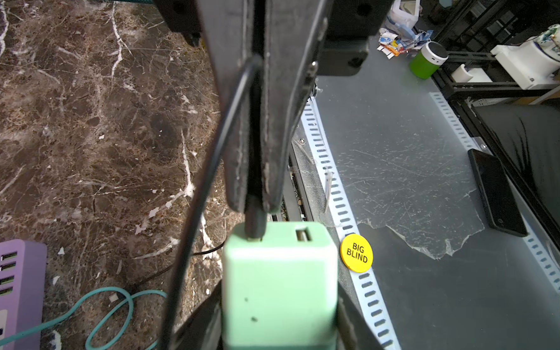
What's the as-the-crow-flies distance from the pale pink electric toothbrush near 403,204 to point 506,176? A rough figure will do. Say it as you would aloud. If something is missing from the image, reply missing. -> missing
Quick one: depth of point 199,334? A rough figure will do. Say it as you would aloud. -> Three inches
